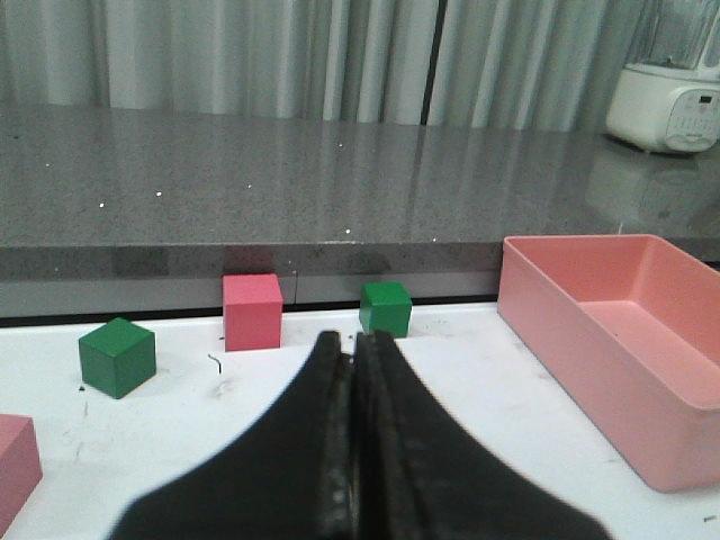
<question>Depth estimate for pixel (104, 95), please.</question>
<answer>1113 mm</answer>
<question>Find the distance between pixel (48, 81) and the camera.</question>
<answer>1055 mm</answer>
<question>Tell me the distance from the camera to pixel (485, 80).</question>
<answer>1260 mm</answer>
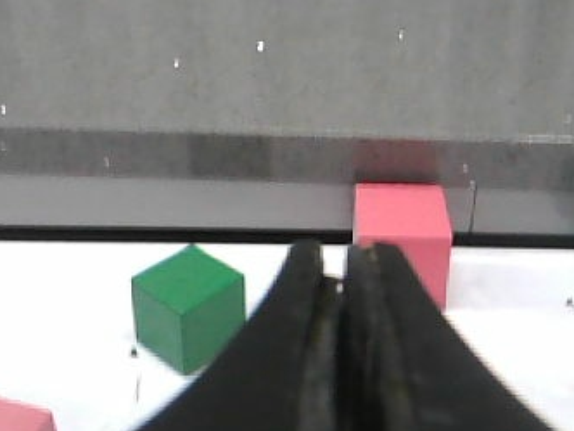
<question>Depth estimate for pixel (180, 283), please.</question>
<answer>504 mm</answer>
<question>Find the distance between pixel (457, 186) and the camera.</question>
<answer>580 mm</answer>
<question>Tell me the distance from the camera to pixel (294, 96).</question>
<answer>609 mm</answer>
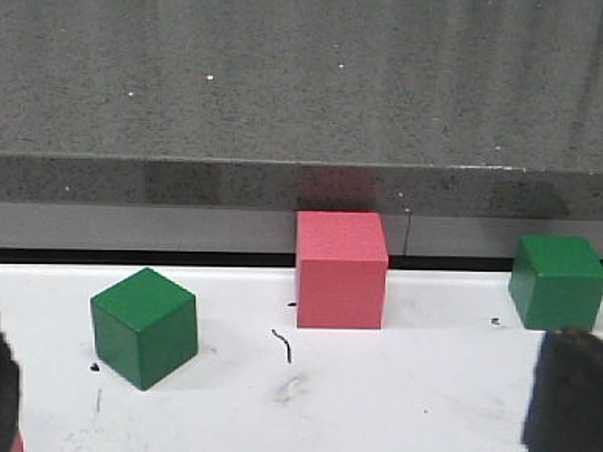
<question>Depth estimate for pixel (479, 226), please.</question>
<answer>576 mm</answer>
<question>Find the distance between pixel (359, 101) and the camera.</question>
<answer>632 mm</answer>
<question>Tell me the distance from the camera to pixel (375, 171).</question>
<answer>544 mm</answer>
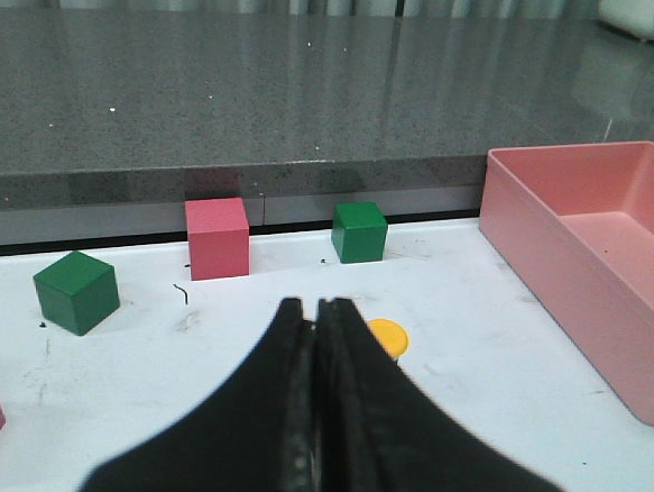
<question>Depth estimate for pixel (154, 273), please.</question>
<answer>568 mm</answer>
<question>Find the distance between pixel (145, 337) and the camera.</question>
<answer>499 mm</answer>
<question>Tell me the distance from the camera to pixel (576, 352).</question>
<answer>523 mm</answer>
